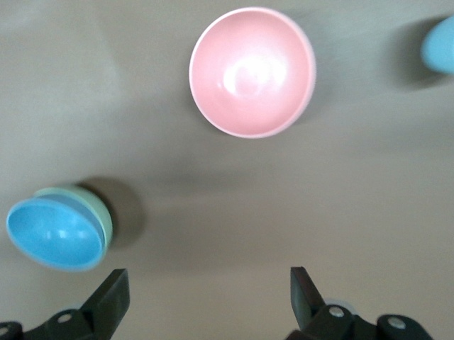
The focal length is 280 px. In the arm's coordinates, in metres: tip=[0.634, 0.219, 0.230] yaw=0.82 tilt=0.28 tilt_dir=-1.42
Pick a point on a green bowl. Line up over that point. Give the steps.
Green bowl: at (79, 194)
Spot straight below the gripper: (249, 158)
Offset right in the image ~ -0.252 m
Offset up in the image ~ -0.056 m
Image right, in the arm's axes = (cos(yaw), sin(yaw)) = (cos(0.82), sin(0.82)) = (0.682, 0.731)
Image up, in the arm's axes = (-sin(yaw), cos(yaw)) = (-0.731, 0.682)
Move = offset right * image right + offset up * image up = -0.252 * (0.682, 0.731) + (-0.056) * (-0.731, 0.682) = (-0.131, -0.222) m
Target = tip + move = (0.634, 0.219) + (-0.131, -0.222) = (0.503, -0.003) m
Length of the move = sqrt((-0.131)**2 + (-0.222)**2) = 0.258 m
Lined up before moving (within 0.02 m)? 0.258 >= 0.02, so no
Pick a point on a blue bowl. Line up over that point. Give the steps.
Blue bowl: at (52, 228)
Spot straight below the gripper: (249, 158)
Offset right in the image ~ -0.313 m
Offset up in the image ~ -0.119 m
Image right, in the arm's axes = (cos(yaw), sin(yaw)) = (cos(0.82), sin(0.82)) = (0.682, 0.731)
Image up, in the arm's axes = (-sin(yaw), cos(yaw)) = (-0.731, 0.682)
Move = offset right * image right + offset up * image up = -0.313 * (0.682, 0.731) + (-0.119) * (-0.731, 0.682) = (-0.126, -0.310) m
Target = tip + move = (0.634, 0.219) + (-0.126, -0.310) = (0.508, -0.091) m
Length of the move = sqrt((-0.126)**2 + (-0.310)**2) = 0.335 m
Lined up before moving (within 0.02 m)? 0.335 >= 0.02, so no
